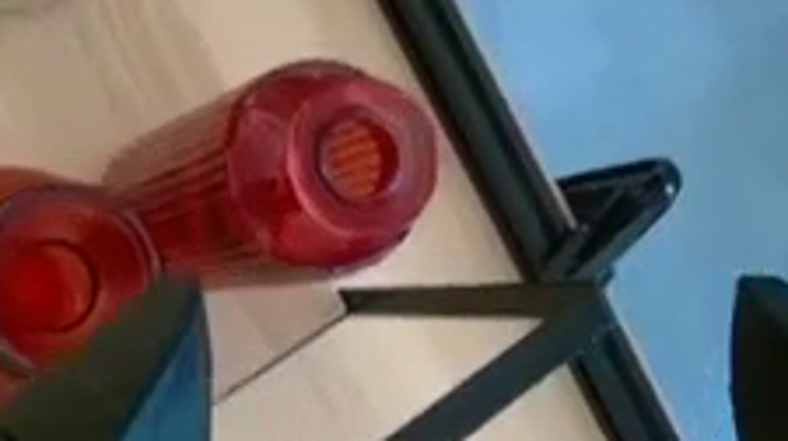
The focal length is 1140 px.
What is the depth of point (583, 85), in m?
1.562
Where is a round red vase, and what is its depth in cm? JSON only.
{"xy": [278, 187], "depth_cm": 24.1}
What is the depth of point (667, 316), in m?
1.579
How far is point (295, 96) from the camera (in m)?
0.247
